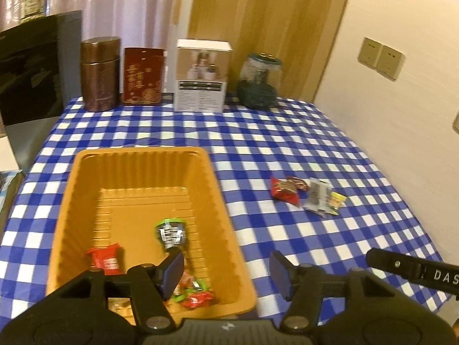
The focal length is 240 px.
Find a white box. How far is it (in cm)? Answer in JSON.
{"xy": [202, 79], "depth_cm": 54.5}
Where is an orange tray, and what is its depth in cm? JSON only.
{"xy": [76, 193], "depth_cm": 27.5}
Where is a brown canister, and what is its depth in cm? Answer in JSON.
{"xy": [100, 78], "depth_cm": 48.1}
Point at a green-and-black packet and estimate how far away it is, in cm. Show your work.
Pixel: (171, 233)
Endpoints: (156, 236), (186, 232)
Size in pixels = √((186 - 156)² + (236 - 232)²) = 30 px
Physical size ≈ 4.2 cm
Distance from the camera = focal length × physical size / size in pixels = 240 × 4.2 / 30 = 33.6 cm
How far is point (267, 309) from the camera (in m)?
0.275
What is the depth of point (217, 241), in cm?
28.8
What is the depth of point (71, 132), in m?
0.455
